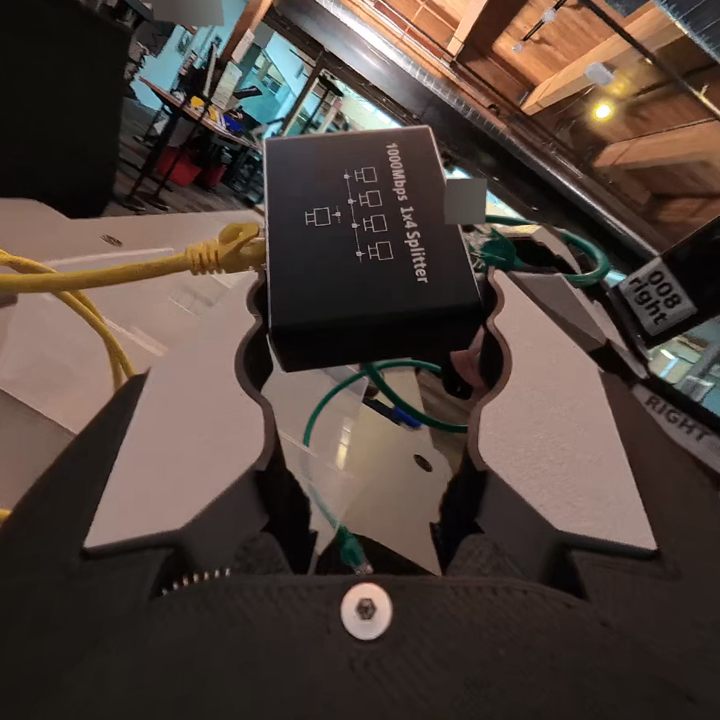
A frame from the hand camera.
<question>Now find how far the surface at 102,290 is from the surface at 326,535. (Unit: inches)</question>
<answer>12.1</answer>
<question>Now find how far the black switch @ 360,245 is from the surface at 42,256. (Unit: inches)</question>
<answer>21.9</answer>
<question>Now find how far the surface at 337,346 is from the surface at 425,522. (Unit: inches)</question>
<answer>18.8</answer>
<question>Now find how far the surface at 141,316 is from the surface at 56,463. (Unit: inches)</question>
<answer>18.8</answer>
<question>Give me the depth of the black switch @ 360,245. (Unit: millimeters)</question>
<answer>132</answer>
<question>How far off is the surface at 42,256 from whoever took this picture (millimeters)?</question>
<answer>529</answer>
